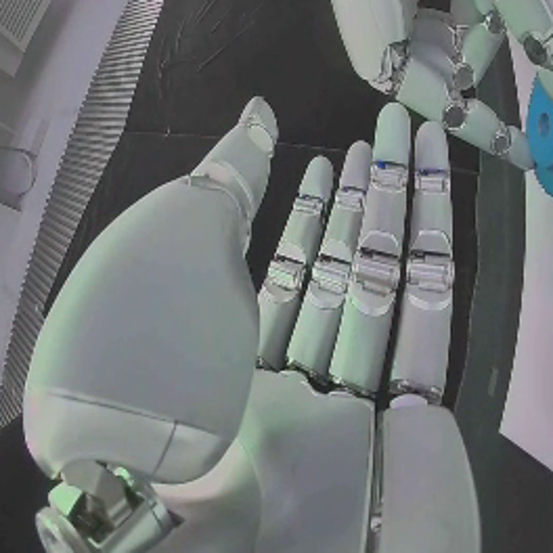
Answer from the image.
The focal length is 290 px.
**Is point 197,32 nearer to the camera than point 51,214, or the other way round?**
point 197,32

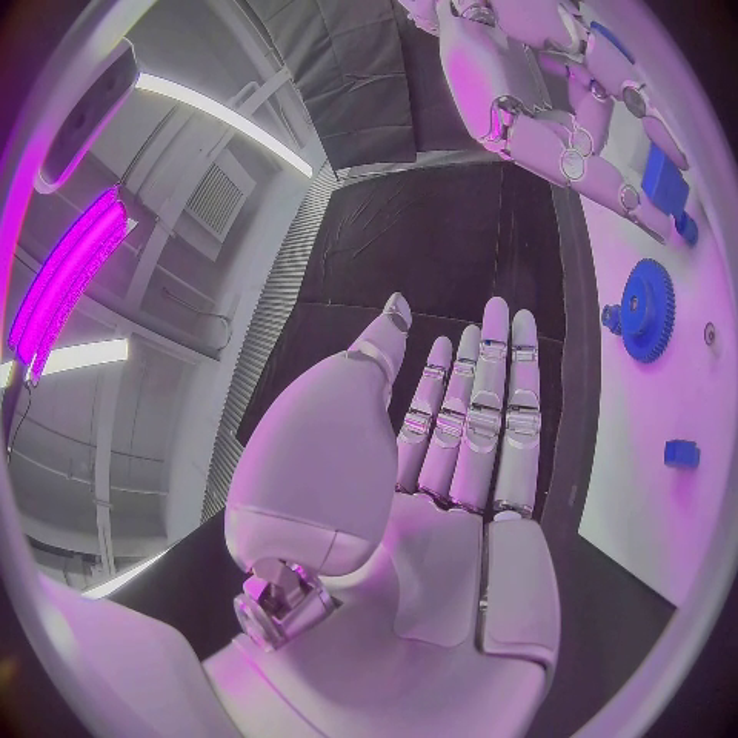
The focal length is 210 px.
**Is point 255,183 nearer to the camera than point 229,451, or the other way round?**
point 229,451

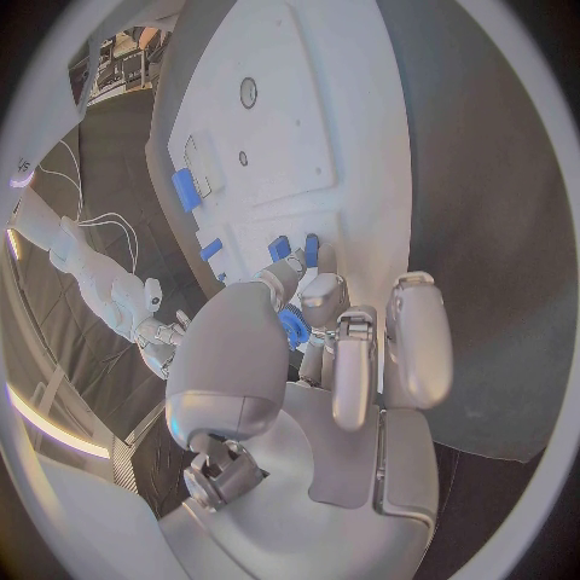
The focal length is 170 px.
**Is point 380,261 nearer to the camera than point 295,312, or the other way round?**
point 380,261

